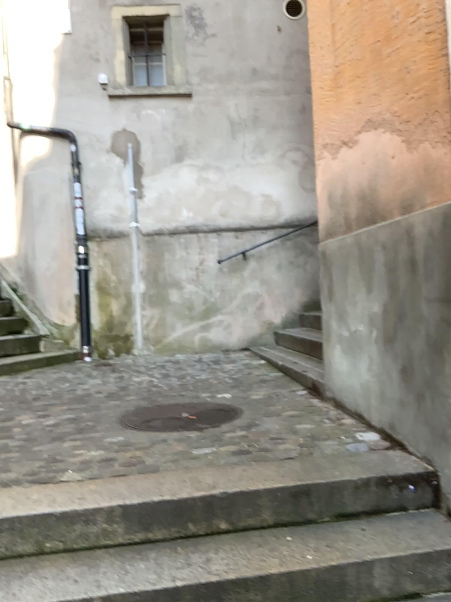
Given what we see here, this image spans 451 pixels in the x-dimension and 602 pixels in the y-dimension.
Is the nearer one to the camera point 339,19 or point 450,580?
point 450,580

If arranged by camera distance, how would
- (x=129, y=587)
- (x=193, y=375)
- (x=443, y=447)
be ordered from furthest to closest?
(x=193, y=375) → (x=443, y=447) → (x=129, y=587)

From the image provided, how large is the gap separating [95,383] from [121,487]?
232 cm

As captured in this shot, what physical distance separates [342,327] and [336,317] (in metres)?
0.09

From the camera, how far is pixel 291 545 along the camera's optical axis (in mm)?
1960

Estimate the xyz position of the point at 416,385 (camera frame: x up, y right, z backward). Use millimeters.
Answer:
(-350, 786, -2330)

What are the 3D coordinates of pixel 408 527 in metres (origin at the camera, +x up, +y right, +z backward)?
(-0.82, 0.67, -2.07)

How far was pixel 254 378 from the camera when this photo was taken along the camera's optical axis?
164 inches

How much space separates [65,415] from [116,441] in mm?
742

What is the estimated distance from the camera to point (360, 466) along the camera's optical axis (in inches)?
90.7

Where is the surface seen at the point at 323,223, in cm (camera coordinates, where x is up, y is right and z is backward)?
(45, 57, -330)

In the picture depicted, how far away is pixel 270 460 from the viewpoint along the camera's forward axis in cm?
239

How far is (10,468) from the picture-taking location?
2.44 metres

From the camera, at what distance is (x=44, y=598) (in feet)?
5.71

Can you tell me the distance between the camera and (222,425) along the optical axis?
2951mm

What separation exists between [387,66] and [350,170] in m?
0.61

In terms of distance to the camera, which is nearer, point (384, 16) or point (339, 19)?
point (384, 16)

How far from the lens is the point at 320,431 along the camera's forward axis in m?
2.76

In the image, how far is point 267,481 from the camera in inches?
85.6

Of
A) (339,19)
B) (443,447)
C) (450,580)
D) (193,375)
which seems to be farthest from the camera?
(193,375)

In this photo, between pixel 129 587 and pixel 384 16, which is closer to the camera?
pixel 129 587

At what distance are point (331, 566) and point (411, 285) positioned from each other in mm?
1121

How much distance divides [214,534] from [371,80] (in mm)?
2074
